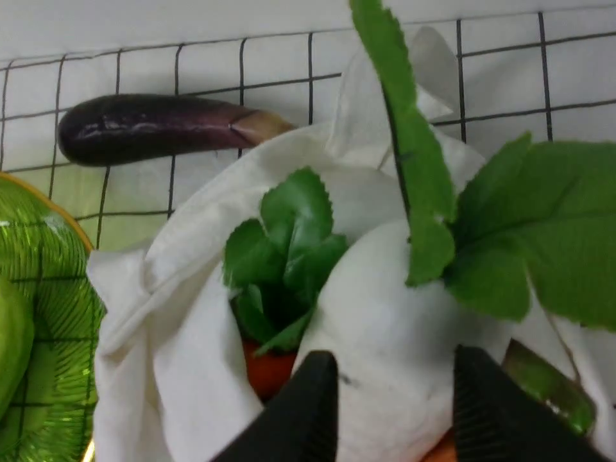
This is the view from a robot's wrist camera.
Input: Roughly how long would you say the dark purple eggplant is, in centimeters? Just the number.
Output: 13.6
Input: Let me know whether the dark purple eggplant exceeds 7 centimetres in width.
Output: No
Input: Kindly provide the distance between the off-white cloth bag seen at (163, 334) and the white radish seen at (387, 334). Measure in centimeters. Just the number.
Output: 11.9
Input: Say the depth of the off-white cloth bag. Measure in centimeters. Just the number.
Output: 22.0
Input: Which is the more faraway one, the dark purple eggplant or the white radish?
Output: dark purple eggplant
